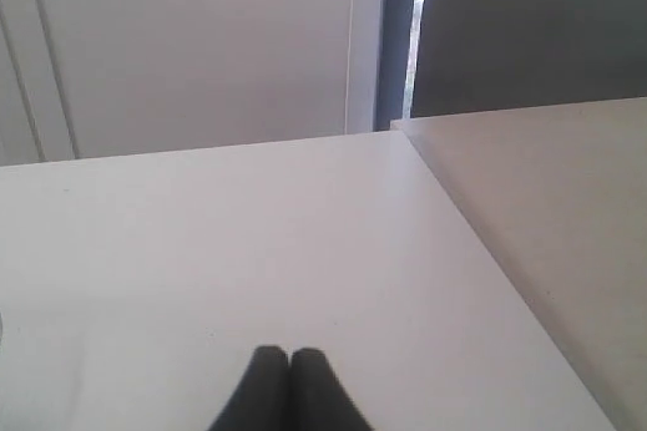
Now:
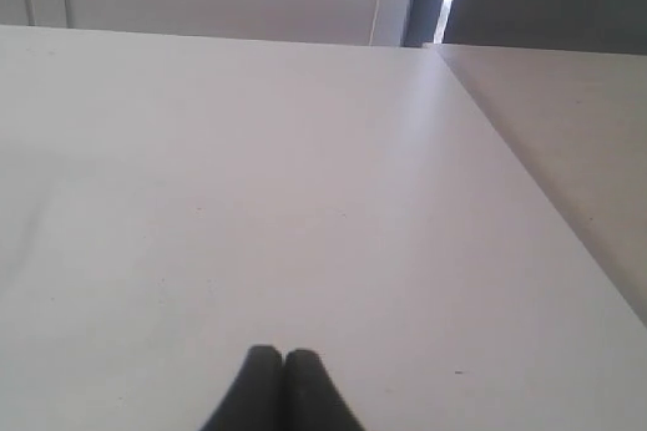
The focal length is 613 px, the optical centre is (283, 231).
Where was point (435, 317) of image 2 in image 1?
[421, 415]
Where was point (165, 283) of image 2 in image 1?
[195, 414]
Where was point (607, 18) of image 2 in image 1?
[556, 60]
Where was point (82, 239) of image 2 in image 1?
[121, 380]
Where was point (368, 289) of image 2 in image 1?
[363, 395]
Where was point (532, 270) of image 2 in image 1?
[498, 357]
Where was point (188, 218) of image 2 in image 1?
[206, 345]
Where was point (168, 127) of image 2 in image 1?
[177, 252]
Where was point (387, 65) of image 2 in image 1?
[358, 154]
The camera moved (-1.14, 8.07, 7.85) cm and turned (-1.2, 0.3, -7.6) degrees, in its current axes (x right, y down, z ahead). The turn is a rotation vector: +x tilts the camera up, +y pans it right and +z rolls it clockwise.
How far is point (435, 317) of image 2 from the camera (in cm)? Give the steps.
Same point in image 1: (421, 415)
Lens distortion: small
Corrected for the turn = (421, 415) rotated by (1.2, -0.3, 7.6) degrees = (392, 417)
Parallax in y = 417 - 317 = 100 px
Pixels from centre = 417 - 231 = 186 px
Depth = (focal length * move down - pixels from centre * move ahead) / parallax = (613 * 8.07 - 186 * 7.85) / 100 = (4946.91 - 1460.1) / 100 = 3486.81 / 100 = 34.9 cm
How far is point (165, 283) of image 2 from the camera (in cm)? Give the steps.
Same point in image 1: (195, 414)
Lens distortion: small
Corrected for the turn = (195, 414) rotated by (1.2, -0.3, 7.6) degrees = (170, 387)
Parallax in y = 387 - 283 = 104 px
Pixels from centre = 387 - 231 = 156 px
Depth = (focal length * move down - pixels from centre * move ahead) / parallax = (613 * 8.07 - 156 * 7.85) / 104 = (4946.91 - 1224.6) / 104 = 3722.31 / 104 = 35.8 cm
